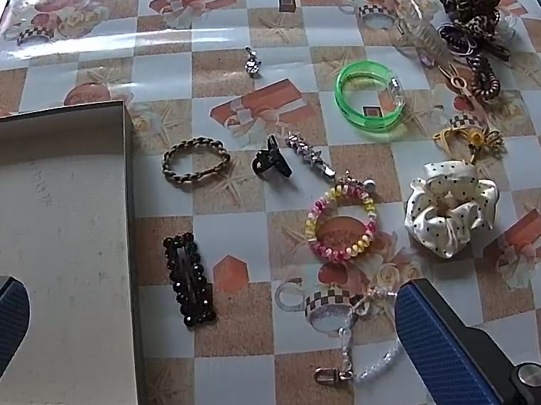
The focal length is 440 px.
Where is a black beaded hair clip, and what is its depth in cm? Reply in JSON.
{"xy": [182, 257], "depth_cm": 37.7}
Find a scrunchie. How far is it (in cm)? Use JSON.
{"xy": [451, 202], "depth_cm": 35.9}
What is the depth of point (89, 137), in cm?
43.4
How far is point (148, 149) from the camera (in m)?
0.434
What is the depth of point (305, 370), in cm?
32.8
